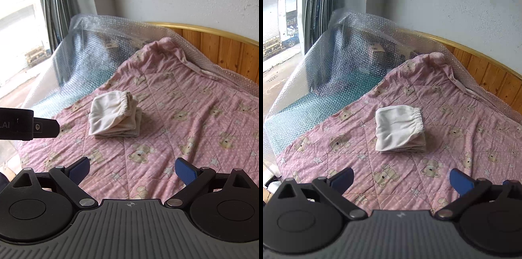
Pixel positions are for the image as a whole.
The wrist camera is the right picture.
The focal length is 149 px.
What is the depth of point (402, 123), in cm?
39.8
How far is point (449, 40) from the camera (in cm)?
57.4
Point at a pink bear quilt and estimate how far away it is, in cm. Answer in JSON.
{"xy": [460, 123], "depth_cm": 53.2}
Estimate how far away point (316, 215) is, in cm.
5.1
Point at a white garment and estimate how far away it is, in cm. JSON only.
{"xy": [399, 129], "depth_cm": 39.4}
